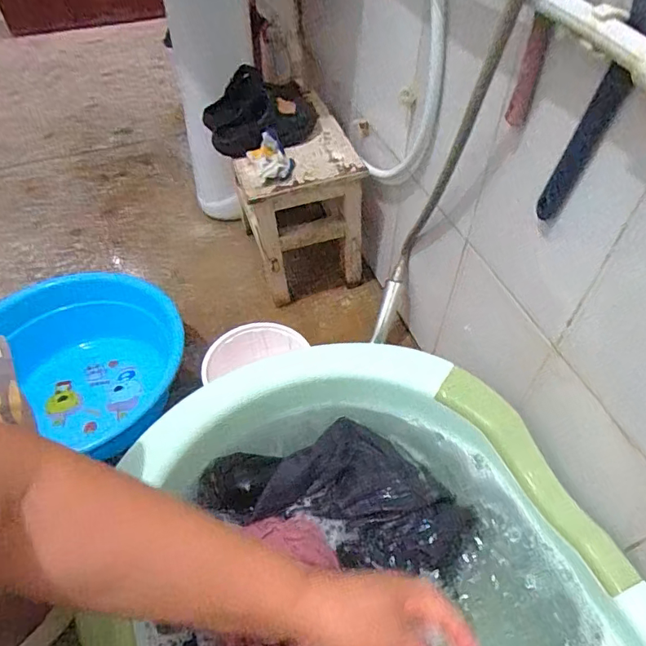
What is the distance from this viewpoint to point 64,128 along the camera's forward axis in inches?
60.85

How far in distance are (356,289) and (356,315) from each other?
57 mm

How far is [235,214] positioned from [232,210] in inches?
0.43

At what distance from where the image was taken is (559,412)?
0.58 m

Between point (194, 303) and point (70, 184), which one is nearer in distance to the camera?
point (194, 303)

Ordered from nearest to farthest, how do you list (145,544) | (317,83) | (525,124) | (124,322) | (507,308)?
1. (145,544)
2. (525,124)
3. (507,308)
4. (124,322)
5. (317,83)

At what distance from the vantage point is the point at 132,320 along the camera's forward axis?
3.067 feet

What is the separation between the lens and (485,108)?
20.74 inches

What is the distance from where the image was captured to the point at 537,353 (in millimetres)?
587

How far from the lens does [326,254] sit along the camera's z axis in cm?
95.2

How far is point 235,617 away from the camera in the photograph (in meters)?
0.32

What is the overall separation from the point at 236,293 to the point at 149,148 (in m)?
0.66

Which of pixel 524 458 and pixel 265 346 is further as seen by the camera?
pixel 265 346

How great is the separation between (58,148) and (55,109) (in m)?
0.22

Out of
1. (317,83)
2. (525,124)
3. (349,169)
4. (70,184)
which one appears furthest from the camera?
(70,184)

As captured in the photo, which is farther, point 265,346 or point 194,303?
point 194,303

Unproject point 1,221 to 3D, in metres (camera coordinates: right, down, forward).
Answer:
(-0.819, -0.257, 1.269)

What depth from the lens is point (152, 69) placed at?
174.9 centimetres

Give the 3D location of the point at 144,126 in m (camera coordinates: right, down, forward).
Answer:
(-0.535, -0.590, 1.503)

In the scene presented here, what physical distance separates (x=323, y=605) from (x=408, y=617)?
6.3 cm

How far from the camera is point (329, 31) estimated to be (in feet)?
3.56

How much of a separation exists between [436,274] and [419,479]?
1.186 feet

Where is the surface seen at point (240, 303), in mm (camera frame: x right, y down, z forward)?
(-173, -41, 1030)
